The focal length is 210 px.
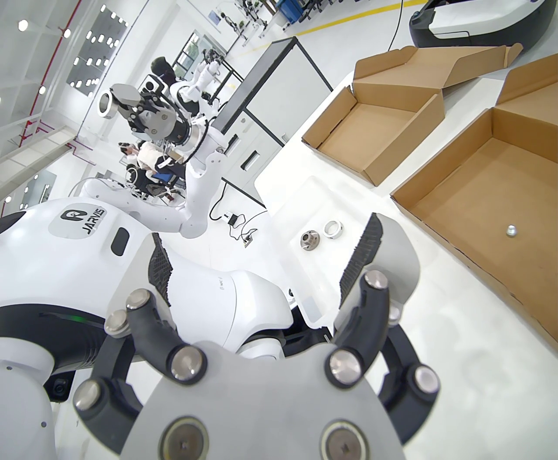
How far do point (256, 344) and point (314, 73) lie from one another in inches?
44.69

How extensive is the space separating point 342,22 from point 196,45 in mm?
3522

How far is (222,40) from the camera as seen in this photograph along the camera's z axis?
4.569 meters

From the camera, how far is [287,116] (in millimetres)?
1009

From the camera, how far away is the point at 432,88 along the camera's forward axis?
0.408 meters

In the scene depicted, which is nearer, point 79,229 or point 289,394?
point 289,394

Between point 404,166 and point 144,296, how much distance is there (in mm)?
539

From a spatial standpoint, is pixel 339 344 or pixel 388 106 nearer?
pixel 339 344

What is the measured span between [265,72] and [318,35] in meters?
3.286

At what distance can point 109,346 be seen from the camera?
0.069 m

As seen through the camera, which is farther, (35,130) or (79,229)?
(35,130)

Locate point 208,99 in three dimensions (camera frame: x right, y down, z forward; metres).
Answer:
(-0.618, -1.286, 2.144)

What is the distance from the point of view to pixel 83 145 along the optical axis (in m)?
5.206

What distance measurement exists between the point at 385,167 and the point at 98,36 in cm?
675.2

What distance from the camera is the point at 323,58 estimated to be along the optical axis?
104.33 inches

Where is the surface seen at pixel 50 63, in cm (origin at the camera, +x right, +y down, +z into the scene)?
(-475.5, -354.0, 414.2)

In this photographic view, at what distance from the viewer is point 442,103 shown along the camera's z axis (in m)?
0.406

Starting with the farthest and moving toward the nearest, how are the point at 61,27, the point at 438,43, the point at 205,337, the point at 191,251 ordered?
the point at 61,27
the point at 191,251
the point at 438,43
the point at 205,337

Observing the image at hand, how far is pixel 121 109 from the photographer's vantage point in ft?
1.242

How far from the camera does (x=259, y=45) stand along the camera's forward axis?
13.320ft

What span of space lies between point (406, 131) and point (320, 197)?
25.7cm

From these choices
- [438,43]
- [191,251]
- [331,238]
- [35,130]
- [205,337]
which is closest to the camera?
[205,337]

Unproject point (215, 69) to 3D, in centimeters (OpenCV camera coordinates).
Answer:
(-42.3, -123.7, 163.5)
